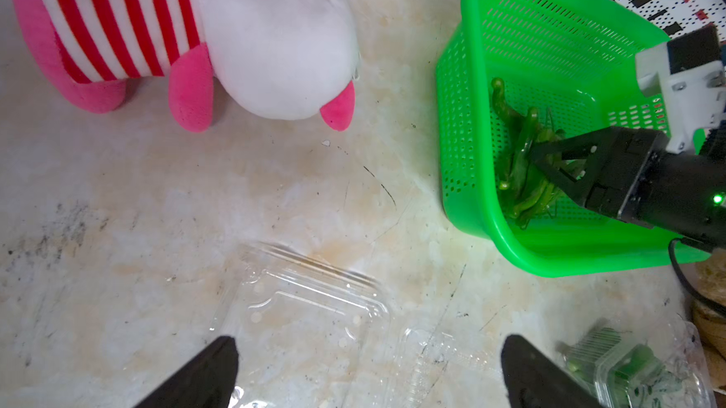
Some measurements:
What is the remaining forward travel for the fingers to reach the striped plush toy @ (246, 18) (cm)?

About 13.4 centimeters

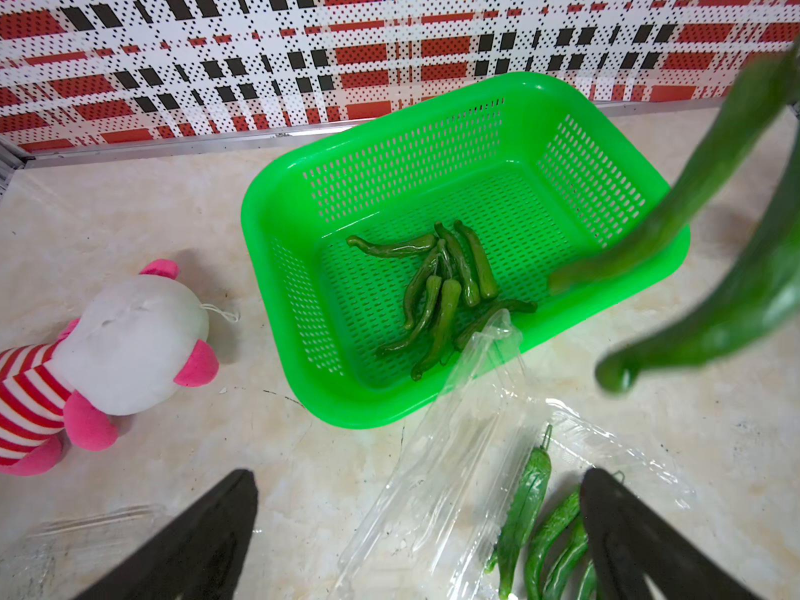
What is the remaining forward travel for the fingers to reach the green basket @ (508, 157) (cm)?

About 42.0 centimeters

